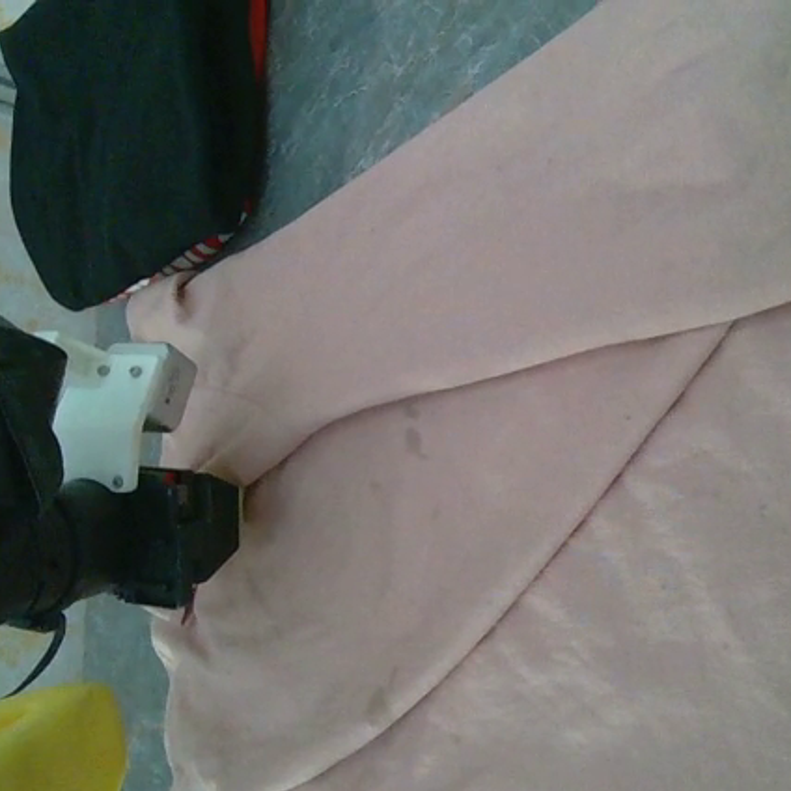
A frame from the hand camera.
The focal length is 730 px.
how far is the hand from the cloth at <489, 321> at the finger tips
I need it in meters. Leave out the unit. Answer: 0.232
